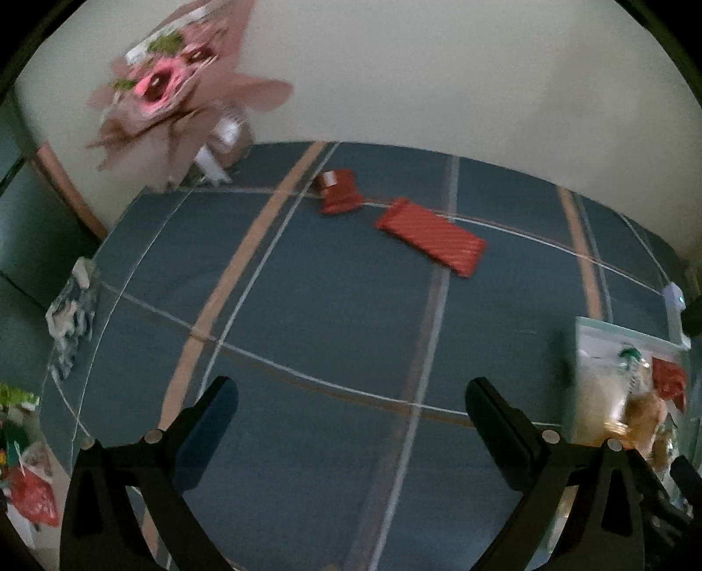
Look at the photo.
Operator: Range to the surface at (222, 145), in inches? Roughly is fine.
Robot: 12 inches
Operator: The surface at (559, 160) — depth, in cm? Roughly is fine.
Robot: 30 centimetres
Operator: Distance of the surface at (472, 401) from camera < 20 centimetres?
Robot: Yes
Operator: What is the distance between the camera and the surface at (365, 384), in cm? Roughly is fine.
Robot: 22 centimetres
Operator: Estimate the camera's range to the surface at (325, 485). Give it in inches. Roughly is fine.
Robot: 7 inches
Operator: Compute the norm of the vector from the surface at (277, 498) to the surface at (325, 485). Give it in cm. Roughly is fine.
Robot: 5 centimetres
